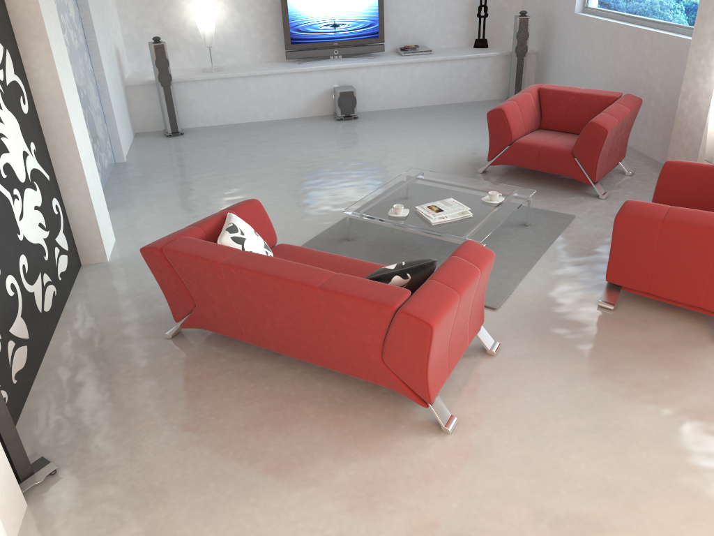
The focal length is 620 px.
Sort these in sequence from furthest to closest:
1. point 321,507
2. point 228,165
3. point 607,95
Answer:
point 228,165, point 607,95, point 321,507

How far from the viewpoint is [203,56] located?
832 cm

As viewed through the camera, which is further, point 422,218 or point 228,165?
point 228,165

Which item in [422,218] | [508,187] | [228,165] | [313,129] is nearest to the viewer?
[422,218]

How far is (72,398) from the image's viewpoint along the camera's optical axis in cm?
344

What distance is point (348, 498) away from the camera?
276cm

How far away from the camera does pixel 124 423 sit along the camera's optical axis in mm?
3246

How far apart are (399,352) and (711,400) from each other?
1691 millimetres

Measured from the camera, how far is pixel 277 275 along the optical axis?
3.06 metres

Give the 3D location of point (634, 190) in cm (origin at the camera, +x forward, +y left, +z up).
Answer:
(570, -255, 72)

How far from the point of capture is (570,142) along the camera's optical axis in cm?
574

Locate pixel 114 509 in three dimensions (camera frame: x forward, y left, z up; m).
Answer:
(2.76, 1.08, -1.08)

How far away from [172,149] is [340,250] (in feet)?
11.4

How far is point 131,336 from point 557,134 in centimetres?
436

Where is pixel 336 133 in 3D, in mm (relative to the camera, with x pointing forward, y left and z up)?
(7638, 254, 1658)

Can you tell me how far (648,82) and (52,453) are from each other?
6216mm

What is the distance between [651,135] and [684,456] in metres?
4.41

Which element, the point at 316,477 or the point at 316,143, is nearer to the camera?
the point at 316,477

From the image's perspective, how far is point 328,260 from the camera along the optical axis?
153 inches

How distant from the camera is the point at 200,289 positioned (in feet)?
11.3

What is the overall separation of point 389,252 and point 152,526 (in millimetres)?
2697

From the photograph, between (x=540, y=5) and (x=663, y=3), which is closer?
(x=663, y=3)

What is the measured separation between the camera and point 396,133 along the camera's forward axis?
7.54 metres
